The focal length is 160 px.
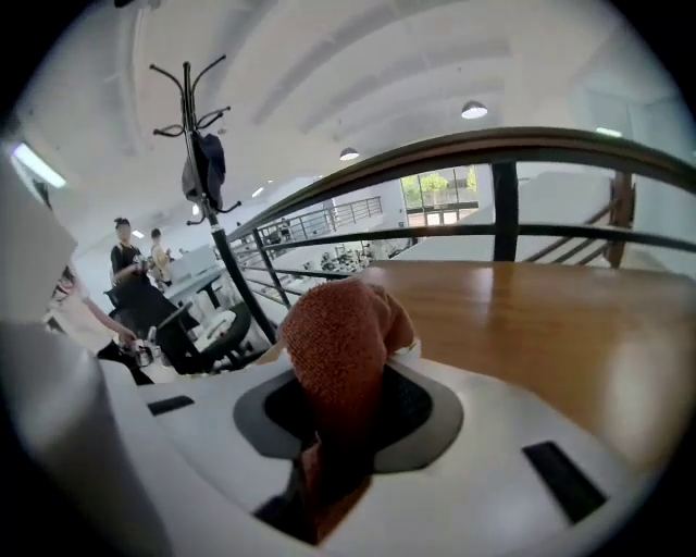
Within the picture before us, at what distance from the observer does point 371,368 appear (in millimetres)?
74

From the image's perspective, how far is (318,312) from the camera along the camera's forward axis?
0.234 feet

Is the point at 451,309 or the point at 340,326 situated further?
the point at 451,309

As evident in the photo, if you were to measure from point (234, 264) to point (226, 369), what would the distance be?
1.06 metres

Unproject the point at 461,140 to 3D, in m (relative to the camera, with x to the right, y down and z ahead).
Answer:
(0.254, -0.300, 0.269)

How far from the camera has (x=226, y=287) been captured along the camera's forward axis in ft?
8.14

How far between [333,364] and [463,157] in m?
0.47

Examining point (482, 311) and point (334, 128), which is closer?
point (482, 311)

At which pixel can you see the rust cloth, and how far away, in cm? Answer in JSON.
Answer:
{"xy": [338, 338], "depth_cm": 7.0}

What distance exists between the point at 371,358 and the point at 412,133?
22.099ft

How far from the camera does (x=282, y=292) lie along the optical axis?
1364 millimetres

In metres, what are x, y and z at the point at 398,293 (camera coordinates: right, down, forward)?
(0.092, 0.038, 0.301)

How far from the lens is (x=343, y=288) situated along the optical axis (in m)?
0.08

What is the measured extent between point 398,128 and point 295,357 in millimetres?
6758

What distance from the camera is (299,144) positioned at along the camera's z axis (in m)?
4.40

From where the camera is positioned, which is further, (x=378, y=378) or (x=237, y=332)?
(x=237, y=332)

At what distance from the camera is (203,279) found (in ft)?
3.63

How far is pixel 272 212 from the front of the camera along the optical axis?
2.731 ft
